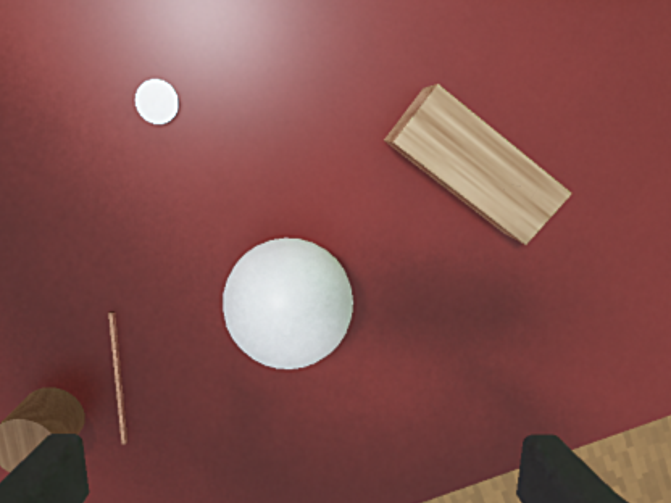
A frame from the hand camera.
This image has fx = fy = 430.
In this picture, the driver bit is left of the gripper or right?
Left, I think.
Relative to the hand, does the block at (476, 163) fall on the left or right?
I'm going with right.
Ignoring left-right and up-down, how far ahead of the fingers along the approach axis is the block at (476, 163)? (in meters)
Roughly 0.101 meters ahead of the tips.
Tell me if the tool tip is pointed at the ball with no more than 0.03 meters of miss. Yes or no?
yes
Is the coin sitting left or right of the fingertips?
Left, as far as I can tell.
